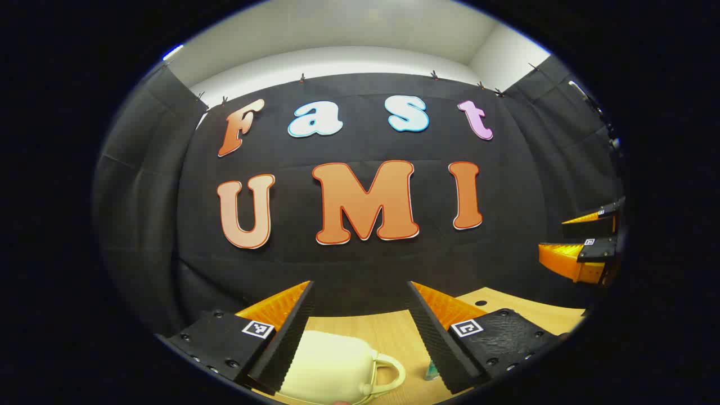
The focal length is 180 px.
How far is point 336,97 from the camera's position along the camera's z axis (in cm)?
70.9

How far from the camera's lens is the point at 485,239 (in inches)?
27.43

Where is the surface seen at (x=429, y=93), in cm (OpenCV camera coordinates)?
(36.9, -66.4, 72.3)

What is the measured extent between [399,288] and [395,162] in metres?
0.59

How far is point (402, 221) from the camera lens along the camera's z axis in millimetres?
678

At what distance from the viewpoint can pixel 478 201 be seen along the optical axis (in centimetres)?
70.2

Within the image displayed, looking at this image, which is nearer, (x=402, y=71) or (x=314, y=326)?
(x=314, y=326)

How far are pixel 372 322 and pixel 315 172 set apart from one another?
2.473 ft

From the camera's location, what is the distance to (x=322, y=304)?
653mm

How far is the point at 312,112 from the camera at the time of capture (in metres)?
0.72

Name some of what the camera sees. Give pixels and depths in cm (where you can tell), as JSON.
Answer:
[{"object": "suitcase", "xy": [329, 363]}, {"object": "small bottle", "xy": [431, 370]}, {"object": "bench", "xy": [394, 331], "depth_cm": 52.5}]

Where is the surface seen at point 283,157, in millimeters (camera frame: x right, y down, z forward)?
(-315, -222, 677)

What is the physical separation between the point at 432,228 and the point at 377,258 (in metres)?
0.26

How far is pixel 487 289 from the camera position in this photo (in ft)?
2.05

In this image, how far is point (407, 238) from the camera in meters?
0.68

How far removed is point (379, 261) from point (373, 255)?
39mm
